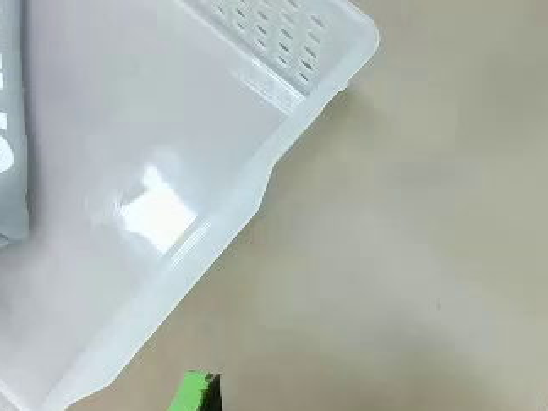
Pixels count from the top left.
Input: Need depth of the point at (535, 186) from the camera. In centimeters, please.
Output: About 26.3 centimeters.
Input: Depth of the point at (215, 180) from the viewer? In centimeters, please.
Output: About 26.0 centimeters.
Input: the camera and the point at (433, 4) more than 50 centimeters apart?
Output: Nope.
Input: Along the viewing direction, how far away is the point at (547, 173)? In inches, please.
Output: About 10.4 inches.
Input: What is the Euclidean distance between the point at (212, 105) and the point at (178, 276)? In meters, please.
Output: About 0.106 meters.
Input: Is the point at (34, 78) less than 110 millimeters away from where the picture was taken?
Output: Nope.
